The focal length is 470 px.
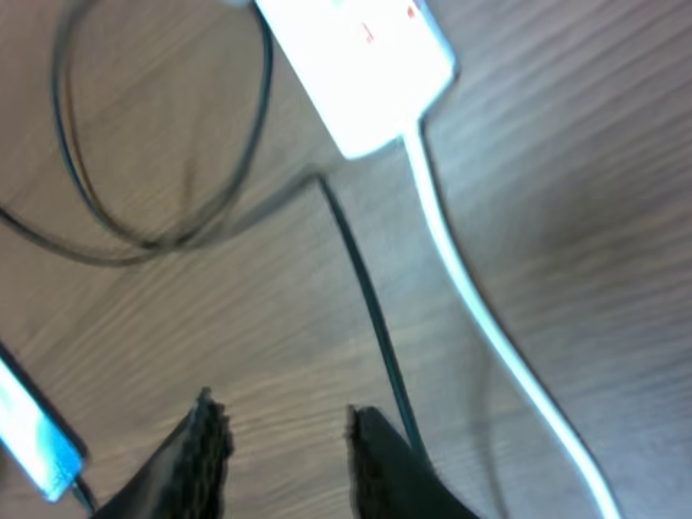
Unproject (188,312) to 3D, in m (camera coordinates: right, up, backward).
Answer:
(-0.111, -0.037, -0.319)

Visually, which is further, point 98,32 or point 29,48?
point 29,48

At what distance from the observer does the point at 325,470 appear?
31.0cm

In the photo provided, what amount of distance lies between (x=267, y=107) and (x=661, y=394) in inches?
10.06

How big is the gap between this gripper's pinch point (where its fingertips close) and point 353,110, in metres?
0.181

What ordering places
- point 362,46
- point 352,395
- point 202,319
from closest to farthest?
point 362,46 → point 352,395 → point 202,319

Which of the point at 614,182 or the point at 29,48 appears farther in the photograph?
the point at 29,48

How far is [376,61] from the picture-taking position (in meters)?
0.230

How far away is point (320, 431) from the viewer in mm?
305

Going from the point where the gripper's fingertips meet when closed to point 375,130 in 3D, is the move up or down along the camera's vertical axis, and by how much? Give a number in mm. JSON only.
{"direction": "up", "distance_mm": 99}

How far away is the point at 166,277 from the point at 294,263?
10.0cm

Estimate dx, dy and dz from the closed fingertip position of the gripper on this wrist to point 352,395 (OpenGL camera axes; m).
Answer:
(0.013, -0.050, -0.199)

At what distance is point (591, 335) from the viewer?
0.811 feet

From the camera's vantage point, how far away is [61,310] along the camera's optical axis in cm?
35.8

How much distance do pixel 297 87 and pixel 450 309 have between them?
15.3 centimetres

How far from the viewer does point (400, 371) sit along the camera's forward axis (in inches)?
11.07

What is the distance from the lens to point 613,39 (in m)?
0.222

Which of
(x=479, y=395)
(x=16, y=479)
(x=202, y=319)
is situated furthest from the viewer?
(x=16, y=479)

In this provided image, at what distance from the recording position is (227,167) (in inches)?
11.42

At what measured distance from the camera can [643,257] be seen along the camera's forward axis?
0.234 metres

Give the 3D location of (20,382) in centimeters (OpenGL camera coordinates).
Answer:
(-28.3, -10.8, -37.9)

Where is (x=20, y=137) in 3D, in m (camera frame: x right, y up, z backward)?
(-0.254, 0.095, -0.339)

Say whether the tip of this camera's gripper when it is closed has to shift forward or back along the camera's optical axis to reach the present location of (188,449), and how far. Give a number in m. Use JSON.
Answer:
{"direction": "back", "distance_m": 0.024}

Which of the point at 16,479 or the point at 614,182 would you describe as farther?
the point at 16,479

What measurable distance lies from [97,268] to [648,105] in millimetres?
352

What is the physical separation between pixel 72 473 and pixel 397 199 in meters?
0.363
